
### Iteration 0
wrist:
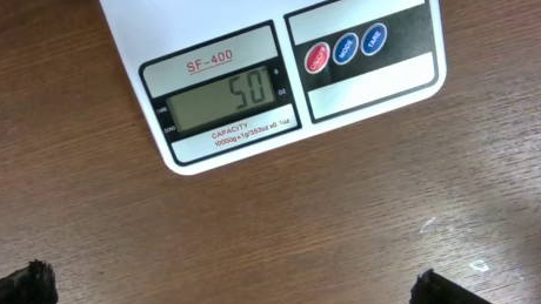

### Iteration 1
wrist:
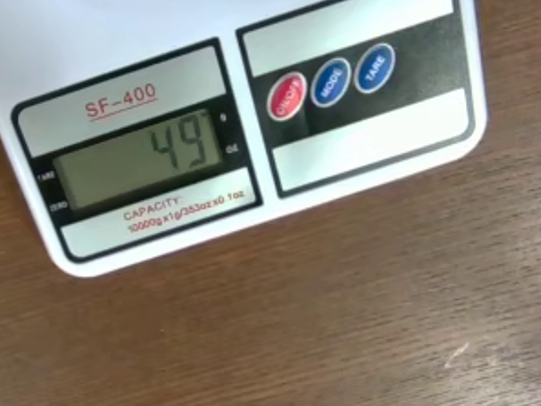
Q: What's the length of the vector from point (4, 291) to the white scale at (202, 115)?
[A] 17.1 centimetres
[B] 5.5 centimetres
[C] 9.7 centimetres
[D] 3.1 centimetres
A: C
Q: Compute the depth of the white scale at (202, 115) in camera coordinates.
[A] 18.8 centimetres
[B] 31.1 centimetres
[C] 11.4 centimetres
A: A
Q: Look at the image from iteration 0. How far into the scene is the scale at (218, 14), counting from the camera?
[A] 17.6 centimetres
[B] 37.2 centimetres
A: A
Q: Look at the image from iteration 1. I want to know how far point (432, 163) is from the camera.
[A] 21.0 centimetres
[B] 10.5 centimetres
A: A
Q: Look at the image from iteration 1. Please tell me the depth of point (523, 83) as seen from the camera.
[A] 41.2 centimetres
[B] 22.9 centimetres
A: B
